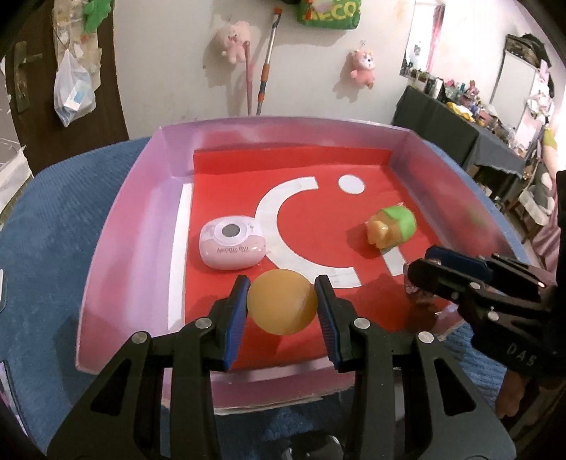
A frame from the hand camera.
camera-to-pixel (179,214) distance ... 19.7 centimetres
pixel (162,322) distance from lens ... 12.8 centimetres
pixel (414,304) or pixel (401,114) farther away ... Pixel (401,114)
